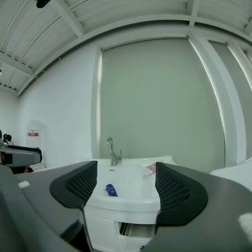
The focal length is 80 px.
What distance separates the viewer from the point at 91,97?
90.9 cm

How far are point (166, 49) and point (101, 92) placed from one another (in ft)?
3.757

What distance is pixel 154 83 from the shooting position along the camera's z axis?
0.909 m

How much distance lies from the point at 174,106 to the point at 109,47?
1.432 metres

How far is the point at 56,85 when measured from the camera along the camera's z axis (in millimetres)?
1145

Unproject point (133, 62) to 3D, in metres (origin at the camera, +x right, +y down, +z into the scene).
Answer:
(0.101, -0.882, 1.007)

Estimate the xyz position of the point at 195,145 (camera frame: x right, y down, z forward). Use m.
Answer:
(0.721, 0.207, 0.739)

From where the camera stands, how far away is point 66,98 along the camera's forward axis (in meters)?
1.021

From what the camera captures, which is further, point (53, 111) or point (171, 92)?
point (53, 111)

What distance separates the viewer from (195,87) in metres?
0.785

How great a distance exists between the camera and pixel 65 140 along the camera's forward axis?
3.099ft

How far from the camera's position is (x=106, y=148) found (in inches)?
37.77

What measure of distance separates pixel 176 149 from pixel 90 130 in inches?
35.86

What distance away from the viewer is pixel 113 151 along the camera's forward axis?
0.727m

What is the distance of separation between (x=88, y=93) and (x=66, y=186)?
3.454 ft

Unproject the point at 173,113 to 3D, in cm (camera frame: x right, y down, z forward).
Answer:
(50.7, -12.8, 82.7)

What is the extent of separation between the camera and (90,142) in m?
0.849

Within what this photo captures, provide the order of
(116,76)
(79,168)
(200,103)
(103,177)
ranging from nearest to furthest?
(79,168)
(103,177)
(200,103)
(116,76)

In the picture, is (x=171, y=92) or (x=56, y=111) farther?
(x=56, y=111)

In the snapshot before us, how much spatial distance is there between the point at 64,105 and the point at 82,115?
0.392 m

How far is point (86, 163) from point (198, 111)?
1091 millimetres

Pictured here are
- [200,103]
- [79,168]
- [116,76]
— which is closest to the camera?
[79,168]

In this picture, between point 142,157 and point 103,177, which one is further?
point 142,157
